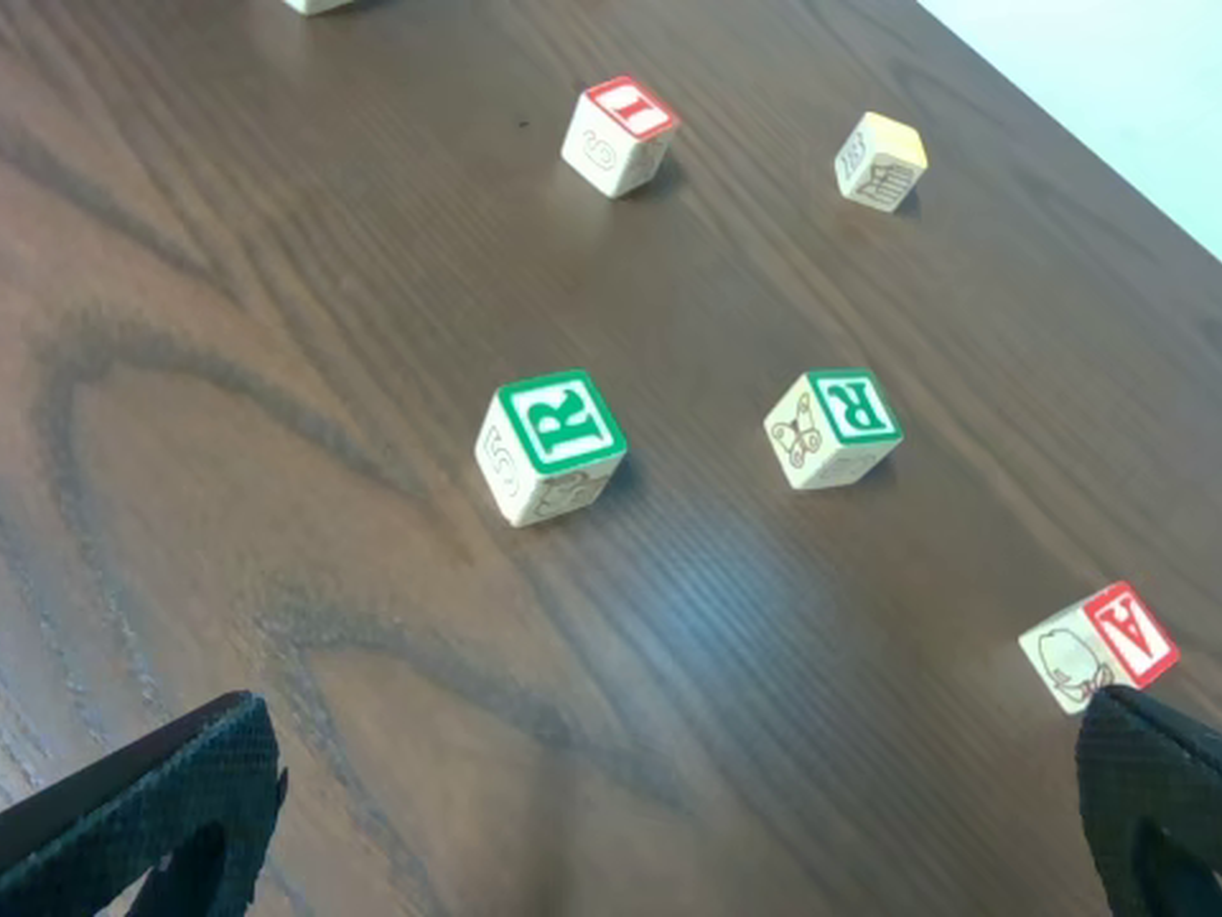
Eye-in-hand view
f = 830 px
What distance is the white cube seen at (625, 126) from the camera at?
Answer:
That's 310 mm.
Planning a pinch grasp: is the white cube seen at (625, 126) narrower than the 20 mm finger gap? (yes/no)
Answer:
no
